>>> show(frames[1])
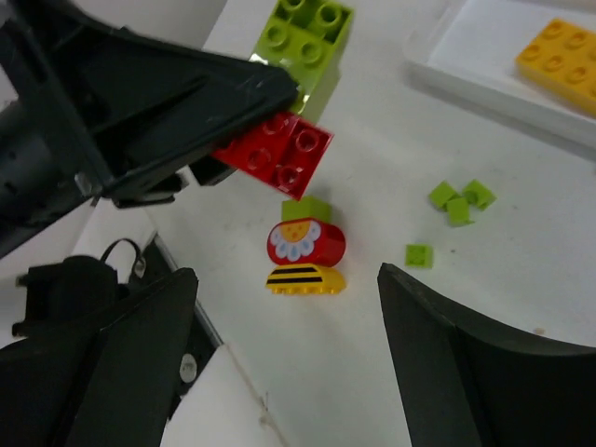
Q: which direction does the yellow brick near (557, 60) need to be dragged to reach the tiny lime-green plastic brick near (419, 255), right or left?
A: Left
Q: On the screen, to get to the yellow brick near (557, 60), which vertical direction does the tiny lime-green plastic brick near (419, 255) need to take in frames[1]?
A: Up
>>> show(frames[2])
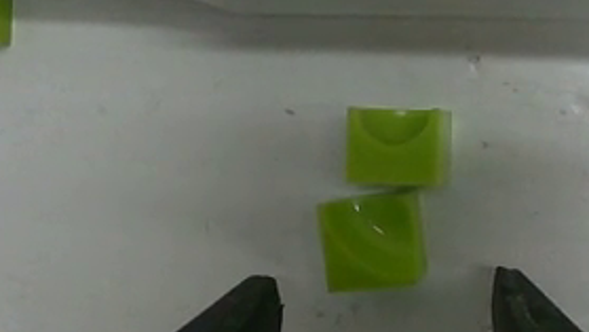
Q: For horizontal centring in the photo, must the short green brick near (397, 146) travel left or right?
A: Left
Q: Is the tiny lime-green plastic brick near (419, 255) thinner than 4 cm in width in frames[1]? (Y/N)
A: Y
